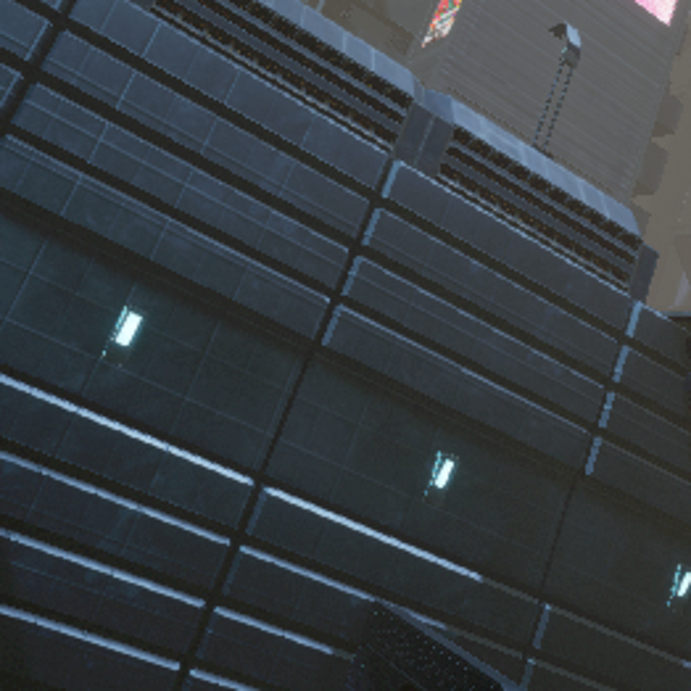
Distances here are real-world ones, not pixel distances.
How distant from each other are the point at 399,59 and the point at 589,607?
820 inches

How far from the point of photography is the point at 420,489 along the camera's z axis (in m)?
15.4

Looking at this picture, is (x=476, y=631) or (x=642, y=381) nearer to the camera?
(x=476, y=631)

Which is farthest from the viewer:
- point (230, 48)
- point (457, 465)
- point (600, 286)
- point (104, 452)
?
point (600, 286)

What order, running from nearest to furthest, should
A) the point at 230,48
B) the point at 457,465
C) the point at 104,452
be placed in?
the point at 104,452
the point at 230,48
the point at 457,465

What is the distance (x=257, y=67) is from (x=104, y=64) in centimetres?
276

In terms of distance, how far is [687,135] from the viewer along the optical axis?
59344 millimetres

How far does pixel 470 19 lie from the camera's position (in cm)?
2850

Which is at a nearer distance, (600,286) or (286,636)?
(286,636)

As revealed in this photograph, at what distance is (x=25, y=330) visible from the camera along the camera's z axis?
12.3 metres

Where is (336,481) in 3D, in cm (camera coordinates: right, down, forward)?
(-21, 213, 1469)

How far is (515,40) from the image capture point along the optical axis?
96.4 feet

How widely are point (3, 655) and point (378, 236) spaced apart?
8465 mm

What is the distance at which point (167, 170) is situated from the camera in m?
12.9

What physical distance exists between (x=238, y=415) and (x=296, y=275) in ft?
8.04

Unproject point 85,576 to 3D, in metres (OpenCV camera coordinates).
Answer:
(-3.81, 3.22, 12.71)

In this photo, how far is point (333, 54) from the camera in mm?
14650

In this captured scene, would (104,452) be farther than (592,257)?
No

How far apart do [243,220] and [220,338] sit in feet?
6.40

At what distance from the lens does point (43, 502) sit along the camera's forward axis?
487 inches

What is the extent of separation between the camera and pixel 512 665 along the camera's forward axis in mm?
16141

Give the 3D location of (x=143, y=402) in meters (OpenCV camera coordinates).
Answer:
(-3.15, 0.78, 13.16)

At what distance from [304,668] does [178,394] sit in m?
4.79
